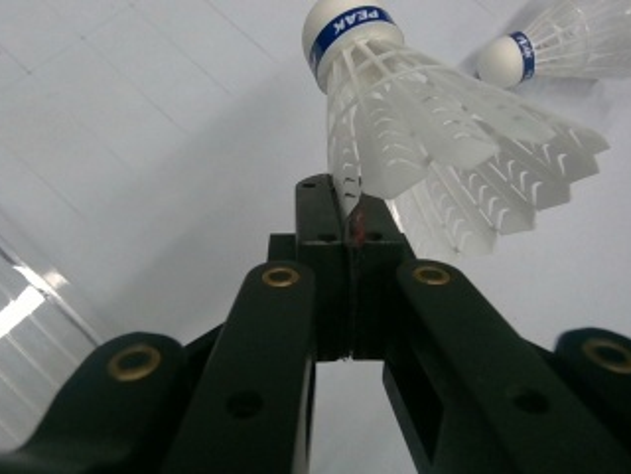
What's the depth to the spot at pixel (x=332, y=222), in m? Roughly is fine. 0.09 m
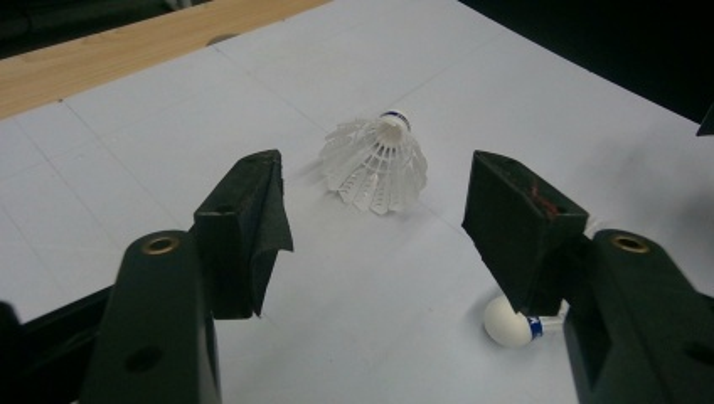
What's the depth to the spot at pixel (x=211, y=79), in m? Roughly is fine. 0.29 m
